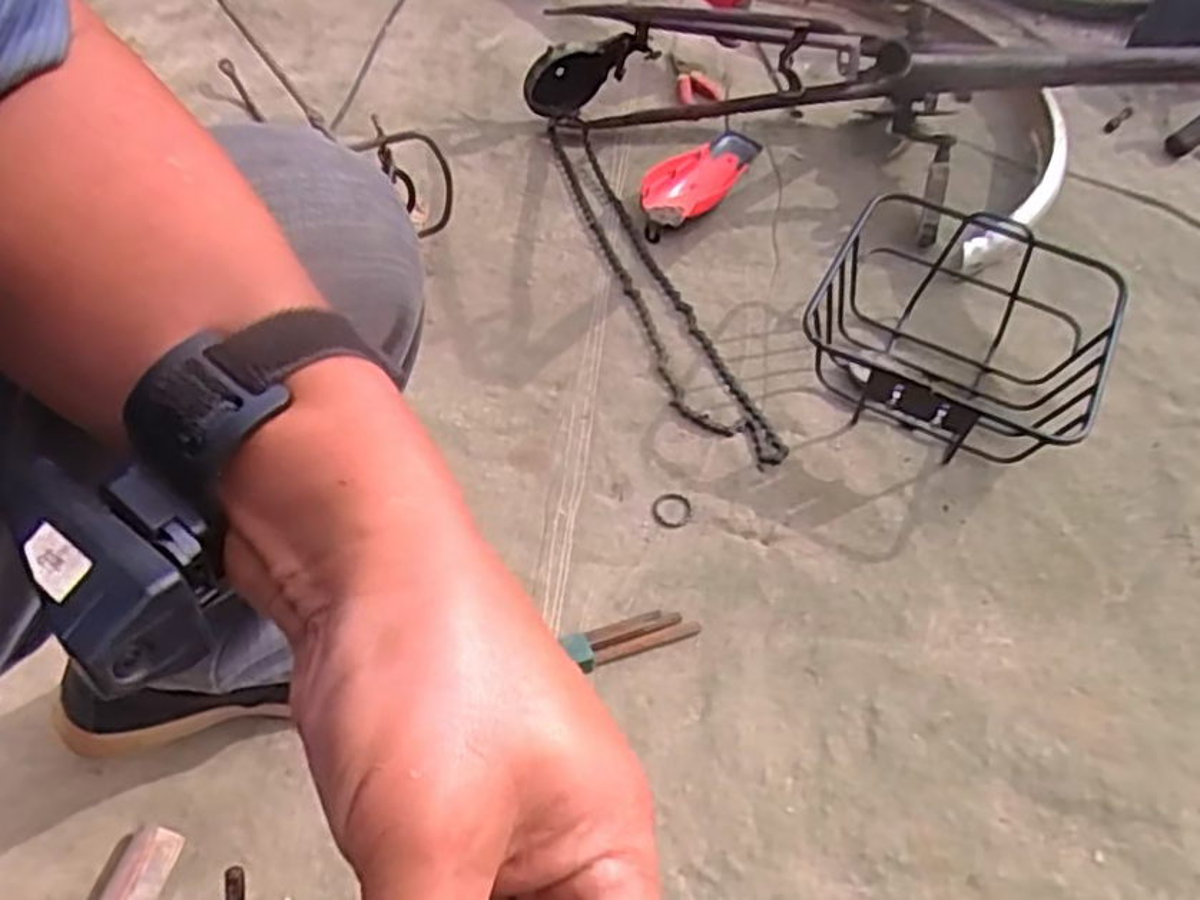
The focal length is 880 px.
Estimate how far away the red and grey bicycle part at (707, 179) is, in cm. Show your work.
Edge pixels: (642, 212), (760, 144)
Physical size ≈ 16.2 cm
Apparent size = √((760 − 642)² + (212 − 144)²) = 136 px
Distance = focal length × physical size / apparent size = 880 × 16.2 / 136 = 104.8 cm
